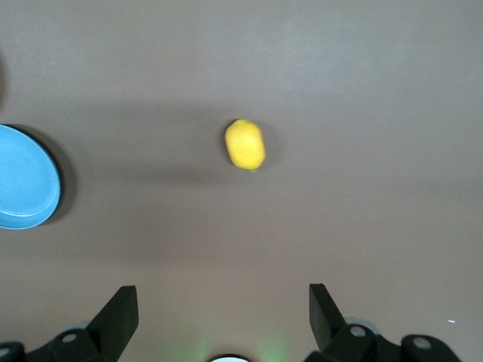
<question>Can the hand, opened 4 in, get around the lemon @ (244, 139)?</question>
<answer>yep</answer>
